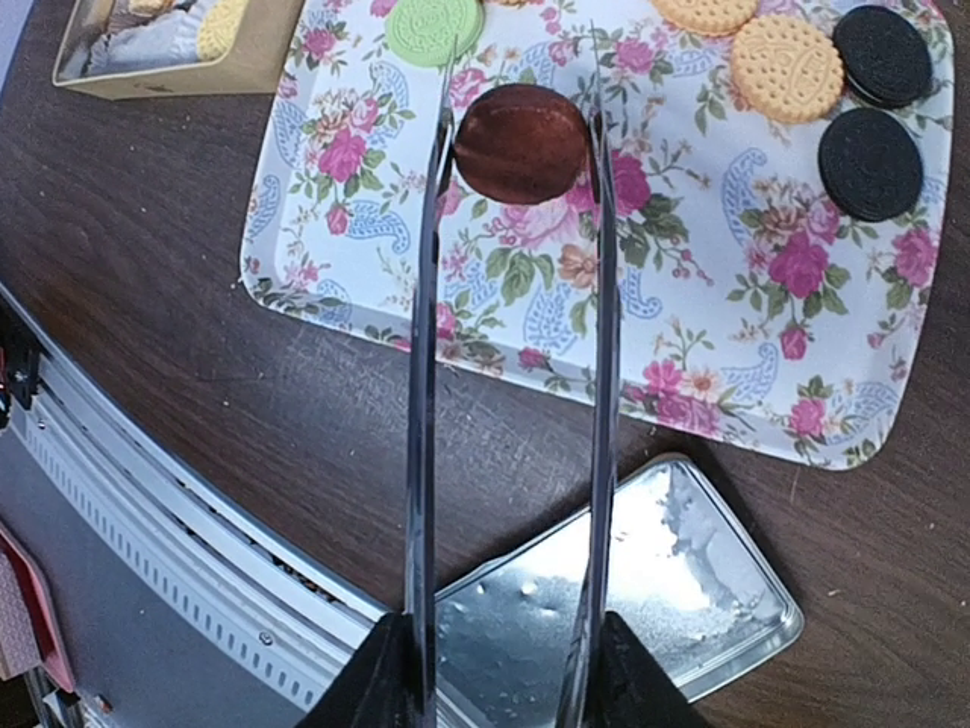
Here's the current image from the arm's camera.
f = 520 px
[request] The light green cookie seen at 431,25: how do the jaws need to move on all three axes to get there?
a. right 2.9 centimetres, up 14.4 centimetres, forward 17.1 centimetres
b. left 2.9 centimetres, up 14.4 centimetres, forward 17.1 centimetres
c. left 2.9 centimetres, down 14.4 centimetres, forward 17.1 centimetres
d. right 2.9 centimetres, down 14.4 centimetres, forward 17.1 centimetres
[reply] b.
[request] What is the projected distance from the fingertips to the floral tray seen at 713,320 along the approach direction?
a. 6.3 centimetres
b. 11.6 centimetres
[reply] b.
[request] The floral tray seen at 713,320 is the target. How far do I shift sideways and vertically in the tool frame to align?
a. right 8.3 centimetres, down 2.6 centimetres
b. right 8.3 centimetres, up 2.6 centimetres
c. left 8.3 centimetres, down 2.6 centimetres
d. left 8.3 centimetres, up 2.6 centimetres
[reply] b.
